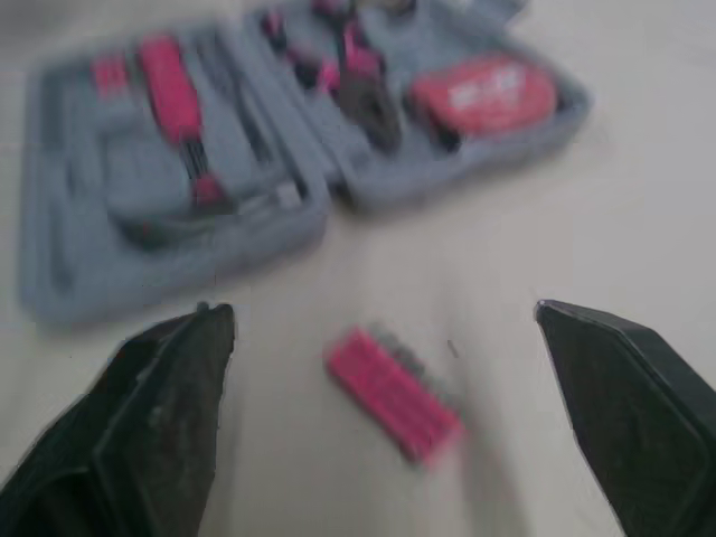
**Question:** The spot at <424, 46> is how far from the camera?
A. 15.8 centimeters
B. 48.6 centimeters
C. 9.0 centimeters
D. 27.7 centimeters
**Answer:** D.

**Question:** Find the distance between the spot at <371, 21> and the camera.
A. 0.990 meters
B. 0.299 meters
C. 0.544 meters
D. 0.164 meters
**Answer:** B.

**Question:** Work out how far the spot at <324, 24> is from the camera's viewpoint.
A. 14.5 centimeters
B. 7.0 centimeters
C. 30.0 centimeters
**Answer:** C.

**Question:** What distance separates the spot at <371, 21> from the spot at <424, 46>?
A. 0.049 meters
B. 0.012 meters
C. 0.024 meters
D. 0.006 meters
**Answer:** A.

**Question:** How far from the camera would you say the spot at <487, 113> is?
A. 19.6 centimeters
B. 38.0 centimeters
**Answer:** A.

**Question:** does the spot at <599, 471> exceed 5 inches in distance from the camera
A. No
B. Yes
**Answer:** A.

